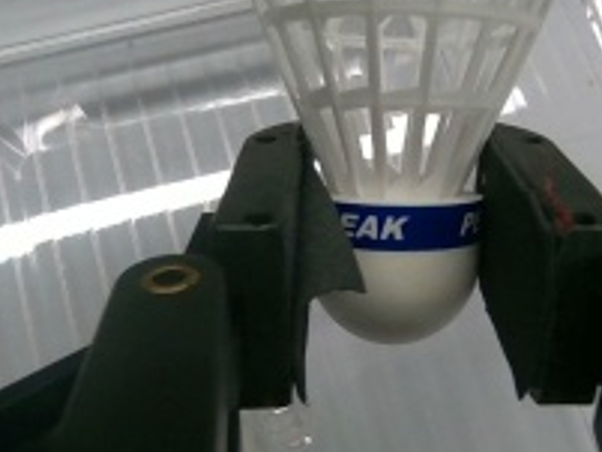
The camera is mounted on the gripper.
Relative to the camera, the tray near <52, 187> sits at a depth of 18.8 cm.
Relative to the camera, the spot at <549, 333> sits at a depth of 8.1 cm.
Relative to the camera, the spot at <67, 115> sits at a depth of 19.3 cm.
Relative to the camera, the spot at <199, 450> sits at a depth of 5.5 cm.
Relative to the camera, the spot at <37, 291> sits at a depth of 18.0 cm.
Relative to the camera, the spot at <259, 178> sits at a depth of 9.6 cm.
